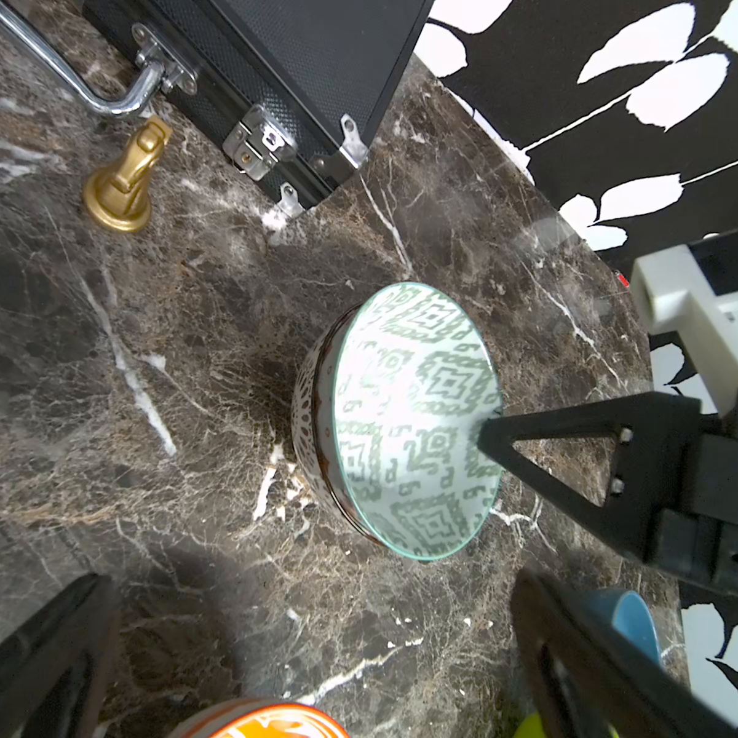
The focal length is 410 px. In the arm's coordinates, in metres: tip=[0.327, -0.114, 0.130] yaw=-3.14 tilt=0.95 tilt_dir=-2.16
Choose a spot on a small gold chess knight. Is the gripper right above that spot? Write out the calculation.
Small gold chess knight: at (124, 186)
Where the gripper would land: (153, 540)
Error right in the picture ≈ -0.038 m
Error up in the picture ≈ 0.127 m
Picture right, in the arm's axes = (cos(yaw), sin(yaw)) = (cos(-3.14), sin(-3.14)) = (-1.000, -0.002)
Picture up, in the arm's axes = (-sin(yaw), cos(yaw)) = (0.002, -1.000)
Move = error right × picture right + error up × picture up = -0.038 × (-1.000, -0.002) + 0.127 × (0.002, -1.000) = (0.038, -0.127) m
Target = tip + move = (0.327, -0.114) + (0.038, -0.127) = (0.365, -0.241) m
Distance to move = √(0.038² + (-0.127)²) = 0.133 m
Lined up (within 0.02 m)? 0.133 ≥ 0.02, so no
